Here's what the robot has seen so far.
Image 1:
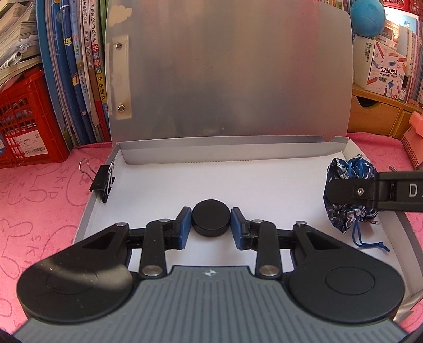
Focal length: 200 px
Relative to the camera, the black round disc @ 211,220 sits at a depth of 0.156 meters.
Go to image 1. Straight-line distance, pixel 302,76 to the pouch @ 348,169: 0.137 meters.
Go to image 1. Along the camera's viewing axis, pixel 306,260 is 0.062 meters out.
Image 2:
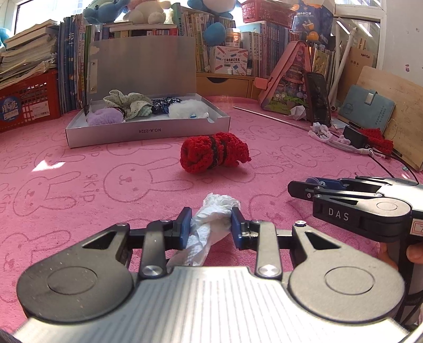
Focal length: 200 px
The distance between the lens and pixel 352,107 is 0.580 meters.
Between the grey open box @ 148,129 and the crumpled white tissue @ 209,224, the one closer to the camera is the crumpled white tissue.
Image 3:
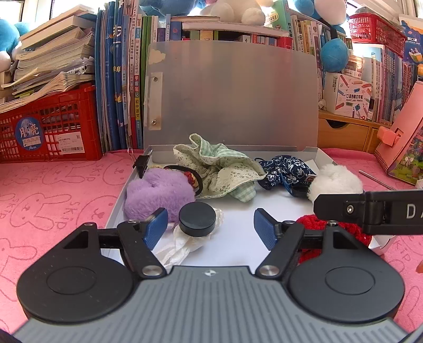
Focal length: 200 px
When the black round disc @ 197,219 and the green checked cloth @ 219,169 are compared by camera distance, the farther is the green checked cloth.
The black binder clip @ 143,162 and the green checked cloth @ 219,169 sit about 0.102 meters from each other.
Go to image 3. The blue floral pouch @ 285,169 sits 0.262 meters from the camera.
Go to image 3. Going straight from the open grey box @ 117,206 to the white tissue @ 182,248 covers 0.076 meters.
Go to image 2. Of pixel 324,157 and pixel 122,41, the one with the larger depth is pixel 122,41.
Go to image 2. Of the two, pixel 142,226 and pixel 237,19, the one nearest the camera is pixel 142,226.
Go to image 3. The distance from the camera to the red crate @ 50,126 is 0.284 meters.
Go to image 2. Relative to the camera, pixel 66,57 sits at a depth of 0.368 meters.
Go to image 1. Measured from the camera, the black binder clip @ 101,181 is 0.158 meters away.
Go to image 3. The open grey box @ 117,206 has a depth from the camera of 0.173 meters.
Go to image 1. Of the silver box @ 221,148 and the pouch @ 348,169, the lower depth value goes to the pouch.
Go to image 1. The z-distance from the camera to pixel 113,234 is 0.083 meters.
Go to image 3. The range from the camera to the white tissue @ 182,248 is 0.153 meters.
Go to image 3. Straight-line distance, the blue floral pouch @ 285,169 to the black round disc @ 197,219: 0.157 meters.
